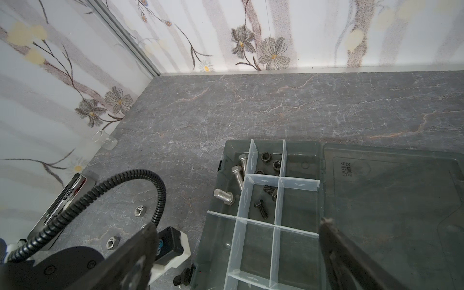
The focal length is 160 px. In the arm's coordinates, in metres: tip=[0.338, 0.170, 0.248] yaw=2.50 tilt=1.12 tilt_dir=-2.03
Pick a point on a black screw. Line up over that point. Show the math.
Black screw: at (258, 206)
Spot straight below the gripper: (283, 255)
Offset right in the picture ≈ -0.033 m
Offset up in the picture ≈ 0.073 m
Picture right, in the arm's axes = (cos(yaw), sin(yaw)) = (cos(2.50), sin(2.50)) = (-0.801, 0.598)
Picture up, in the arm's axes = (-sin(yaw), cos(yaw)) = (-0.598, -0.801)
Move = offset right × picture right + offset up × picture up = -0.033 × (-0.801, 0.598) + 0.073 × (-0.598, -0.801) = (-0.017, -0.078) m
Target = tip + move = (0.338, 0.170) + (-0.017, -0.078) = (0.321, 0.092) m
Distance to move = √((-0.017)² + (-0.078)²) = 0.080 m
Lined up to begin with (within 0.02 m)? 0.080 ≥ 0.02, so no
